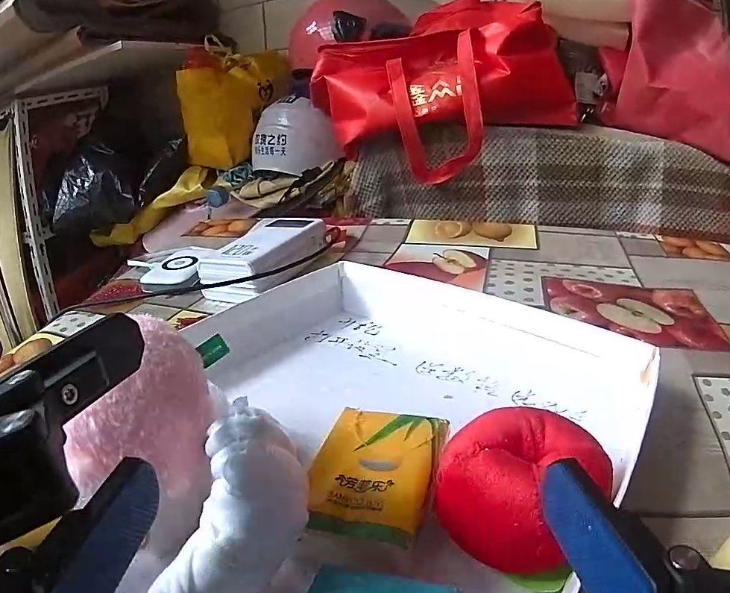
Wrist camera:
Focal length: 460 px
what depth is the point at [235, 87] at
Give it in cm. about 84.3 cm
what depth is the point at [309, 286] at
Give it in cm. about 35.1 cm
what depth is the point at [685, 63] at
Give it in cm. about 48.8 cm
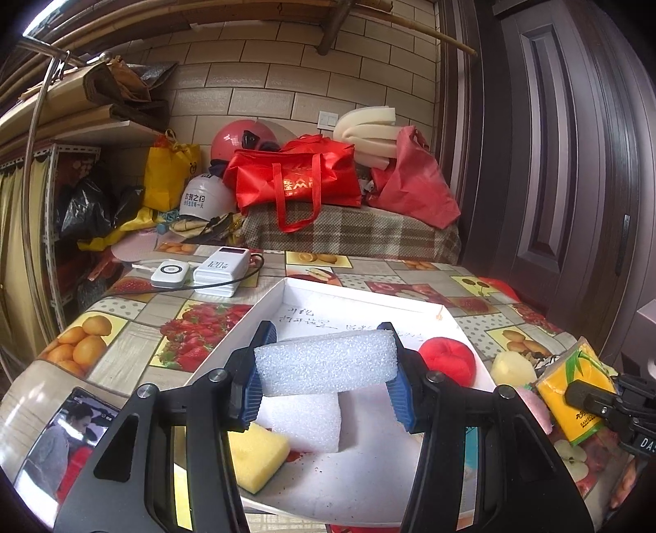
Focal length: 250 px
what depth is the point at [384, 230] at
Give it in cm. about 78.6 cm
what depth is the point at [186, 206] at
Give it in cm. about 75.2 cm
what depth is the point at [377, 366] at
Give it in cm. about 8.5 cm
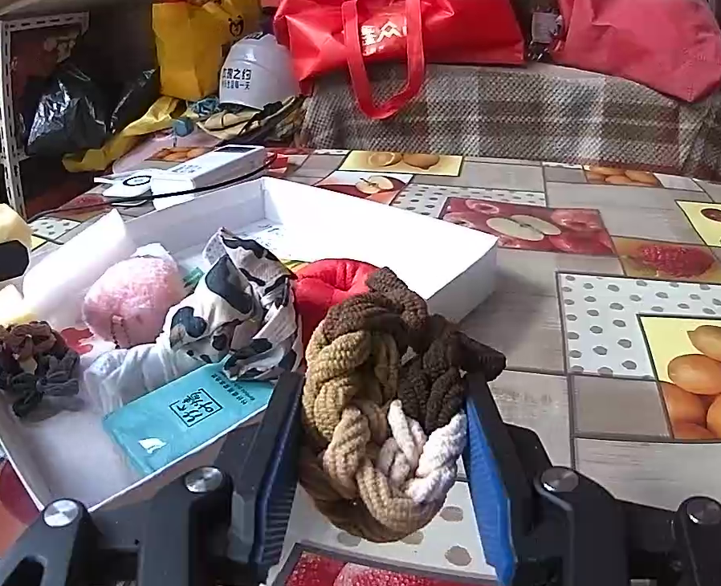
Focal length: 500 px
what depth is the point at [302, 201] at
Give it in cm. about 43.8 cm
what depth is the point at [530, 63] at
Give it in cm. about 74.7 cm
what depth is the point at [204, 138] at
Give it in cm. about 90.2 cm
